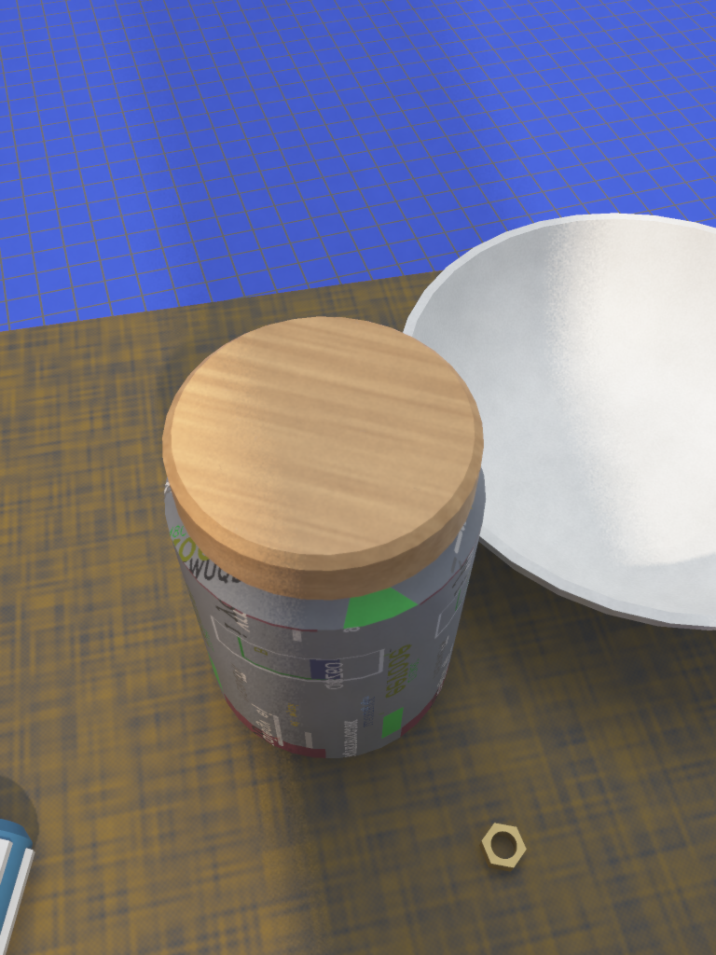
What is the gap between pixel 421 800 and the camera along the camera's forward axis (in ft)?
0.742

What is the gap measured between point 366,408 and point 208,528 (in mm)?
39

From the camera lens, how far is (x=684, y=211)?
368mm

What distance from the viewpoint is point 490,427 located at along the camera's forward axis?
0.946ft

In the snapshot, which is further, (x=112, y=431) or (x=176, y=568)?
(x=112, y=431)

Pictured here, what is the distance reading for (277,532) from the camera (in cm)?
15.2

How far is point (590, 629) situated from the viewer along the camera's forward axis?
254 mm

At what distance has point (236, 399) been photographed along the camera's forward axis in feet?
0.556

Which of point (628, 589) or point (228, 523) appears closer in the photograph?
point (228, 523)

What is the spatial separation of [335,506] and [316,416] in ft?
0.070

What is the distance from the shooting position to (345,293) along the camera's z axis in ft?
1.101

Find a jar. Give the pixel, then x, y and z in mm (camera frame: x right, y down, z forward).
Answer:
[325, 526], at (-6, 9, 153)

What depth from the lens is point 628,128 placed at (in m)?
0.402

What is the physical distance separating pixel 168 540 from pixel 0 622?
0.054 metres

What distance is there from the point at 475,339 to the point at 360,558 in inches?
6.20

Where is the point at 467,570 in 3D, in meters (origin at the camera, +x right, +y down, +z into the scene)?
(0.023, 0.019, 0.181)

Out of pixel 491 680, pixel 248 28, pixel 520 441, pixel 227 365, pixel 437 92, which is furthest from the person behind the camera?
pixel 248 28

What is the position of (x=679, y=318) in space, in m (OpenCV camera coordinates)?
(0.112, -0.055, 0.303)
